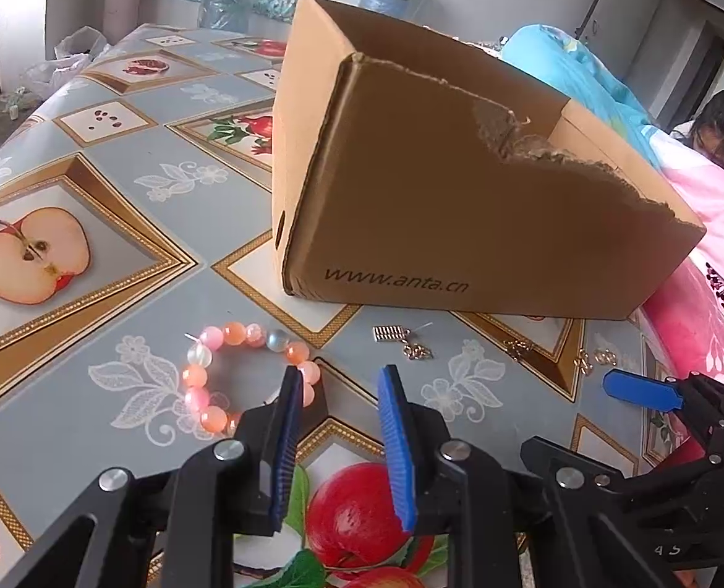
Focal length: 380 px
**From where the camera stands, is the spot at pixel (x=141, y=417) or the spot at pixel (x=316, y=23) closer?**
the spot at pixel (x=141, y=417)

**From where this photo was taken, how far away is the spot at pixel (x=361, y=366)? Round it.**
0.17 m

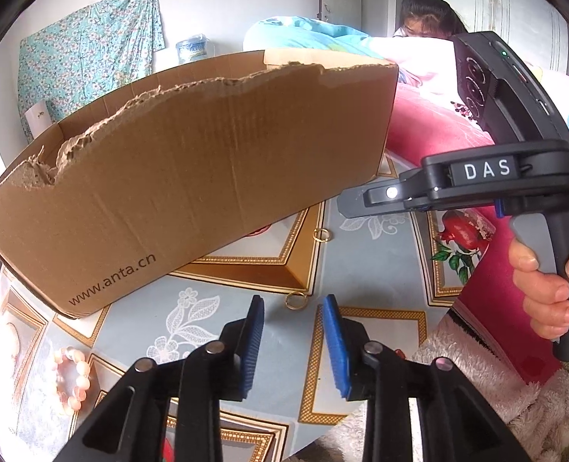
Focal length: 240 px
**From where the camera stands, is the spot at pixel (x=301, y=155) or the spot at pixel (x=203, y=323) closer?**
the spot at pixel (x=203, y=323)

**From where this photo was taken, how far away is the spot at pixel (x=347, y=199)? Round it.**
0.14 m

